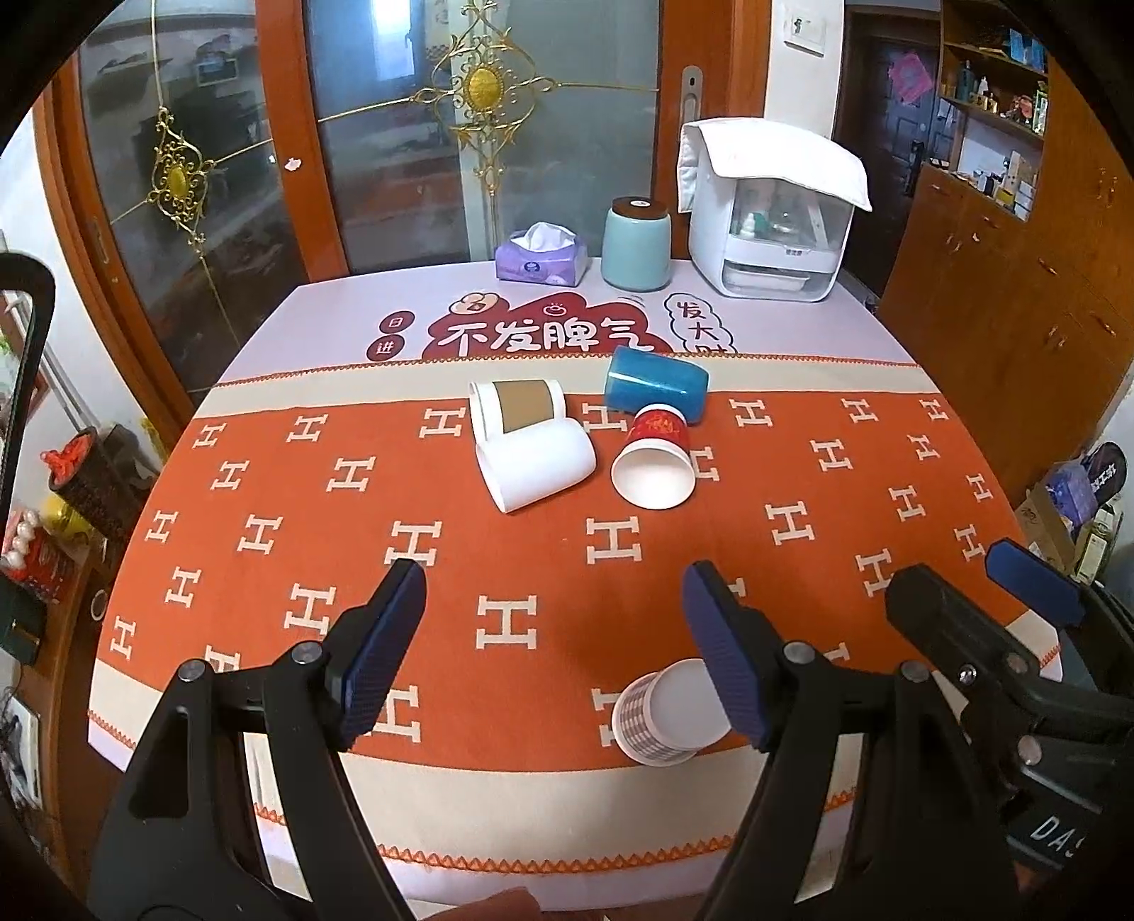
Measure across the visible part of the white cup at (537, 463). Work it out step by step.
Actual size ≈ 6.2 cm
Opposite edges: (523, 428), (551, 494)
Apparent size = √((551 - 523)² + (494 - 428)²) = 72 px
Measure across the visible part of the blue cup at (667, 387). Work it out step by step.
Actual size ≈ 10.5 cm
Opposite edges: (607, 375), (706, 396)
Apparent size = √((706 - 607)² + (396 - 375)²) = 101 px
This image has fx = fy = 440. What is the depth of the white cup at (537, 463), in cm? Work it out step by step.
Depth = focal length × actual size / apparent size = 440 × 6.2 / 72 = 37.9 cm
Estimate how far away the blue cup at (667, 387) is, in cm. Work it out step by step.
Depth = focal length × actual size / apparent size = 440 × 10.5 / 101 = 45.7 cm
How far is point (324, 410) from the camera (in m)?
0.484
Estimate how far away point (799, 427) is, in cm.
46.0
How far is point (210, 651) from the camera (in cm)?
27.5
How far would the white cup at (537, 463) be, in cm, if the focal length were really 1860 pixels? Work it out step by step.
Depth = focal length × actual size / apparent size = 1860 × 6.2 / 72 = 160.2 cm
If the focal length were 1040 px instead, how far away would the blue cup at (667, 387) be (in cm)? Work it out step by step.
Depth = focal length × actual size / apparent size = 1040 × 10.5 / 101 = 108.1 cm
